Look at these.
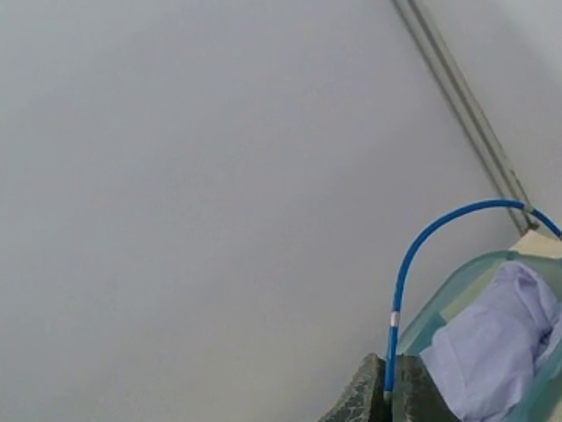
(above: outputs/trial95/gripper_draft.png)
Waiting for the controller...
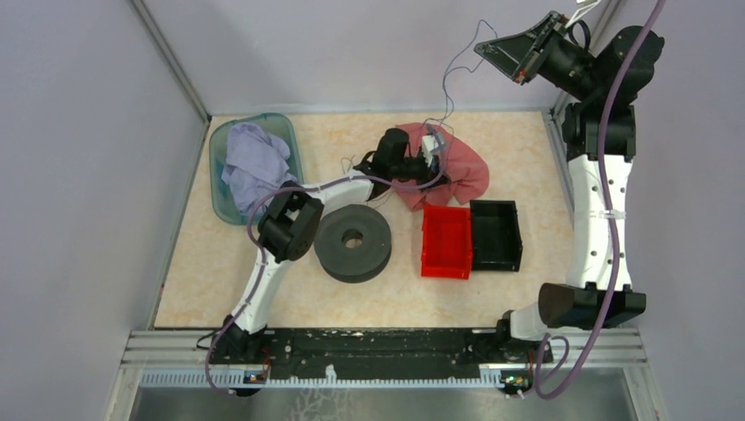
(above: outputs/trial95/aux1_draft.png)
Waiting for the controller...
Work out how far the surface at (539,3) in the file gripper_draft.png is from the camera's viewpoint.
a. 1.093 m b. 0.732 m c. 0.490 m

b.

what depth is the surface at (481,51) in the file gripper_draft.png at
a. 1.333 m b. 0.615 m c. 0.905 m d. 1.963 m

c.

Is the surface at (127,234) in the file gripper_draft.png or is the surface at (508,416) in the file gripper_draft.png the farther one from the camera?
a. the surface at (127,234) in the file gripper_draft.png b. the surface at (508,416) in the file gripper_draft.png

a.

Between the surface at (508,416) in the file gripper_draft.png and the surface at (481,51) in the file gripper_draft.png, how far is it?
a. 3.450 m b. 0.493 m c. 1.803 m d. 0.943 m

b.

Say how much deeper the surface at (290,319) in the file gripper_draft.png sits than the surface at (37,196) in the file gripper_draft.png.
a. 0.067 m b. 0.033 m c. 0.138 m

c.

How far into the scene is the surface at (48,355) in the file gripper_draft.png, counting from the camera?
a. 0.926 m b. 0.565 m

a.

